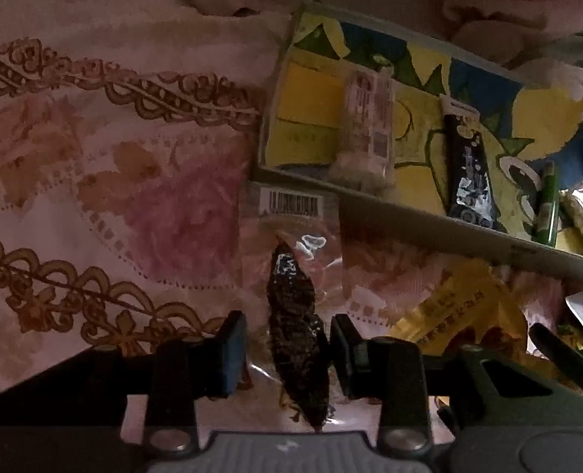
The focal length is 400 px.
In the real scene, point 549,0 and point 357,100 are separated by 42.9 centimeters, point to point.
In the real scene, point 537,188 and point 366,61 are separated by 21.3 centimeters, point to point.
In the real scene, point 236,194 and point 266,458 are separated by 19.7 centimeters, point to point.
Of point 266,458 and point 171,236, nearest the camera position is point 266,458.
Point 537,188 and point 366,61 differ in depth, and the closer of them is point 537,188.
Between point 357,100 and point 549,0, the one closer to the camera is point 357,100.
